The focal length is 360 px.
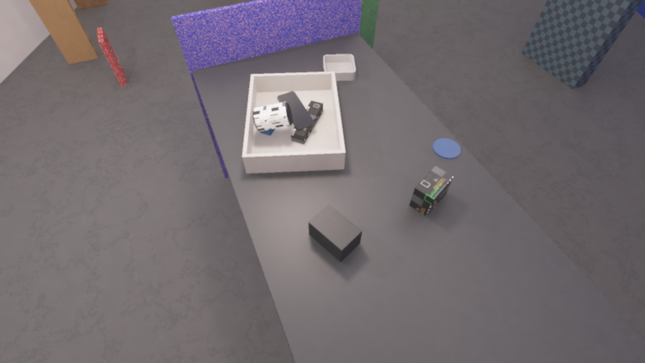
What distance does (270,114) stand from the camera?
42.80 inches

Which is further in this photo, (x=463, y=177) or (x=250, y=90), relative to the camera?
(x=250, y=90)

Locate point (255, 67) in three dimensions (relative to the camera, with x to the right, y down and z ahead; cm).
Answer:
(-27.1, -45.9, 143.7)

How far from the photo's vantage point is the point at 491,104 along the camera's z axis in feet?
7.693

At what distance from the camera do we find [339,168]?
1100 mm

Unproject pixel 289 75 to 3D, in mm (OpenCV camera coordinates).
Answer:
(-120, -379, 1284)

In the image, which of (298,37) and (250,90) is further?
(298,37)

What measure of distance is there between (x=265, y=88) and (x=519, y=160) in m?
1.530

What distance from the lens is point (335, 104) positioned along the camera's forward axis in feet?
3.939

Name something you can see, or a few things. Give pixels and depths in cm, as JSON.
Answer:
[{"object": "coaster", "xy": [446, 148], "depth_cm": 115.5}, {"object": "can", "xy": [272, 116], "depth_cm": 108.7}, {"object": "box", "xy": [430, 191], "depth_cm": 94.9}]

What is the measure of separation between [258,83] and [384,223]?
69.8cm

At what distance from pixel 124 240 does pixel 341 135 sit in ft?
4.122

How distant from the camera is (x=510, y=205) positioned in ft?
3.355

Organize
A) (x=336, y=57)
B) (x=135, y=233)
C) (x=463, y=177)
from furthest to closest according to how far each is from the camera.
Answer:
(x=135, y=233) > (x=336, y=57) > (x=463, y=177)

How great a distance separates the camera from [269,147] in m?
1.158

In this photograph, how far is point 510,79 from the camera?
2.510 meters

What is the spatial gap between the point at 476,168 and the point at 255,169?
68.1cm

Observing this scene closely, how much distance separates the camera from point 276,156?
3.419ft
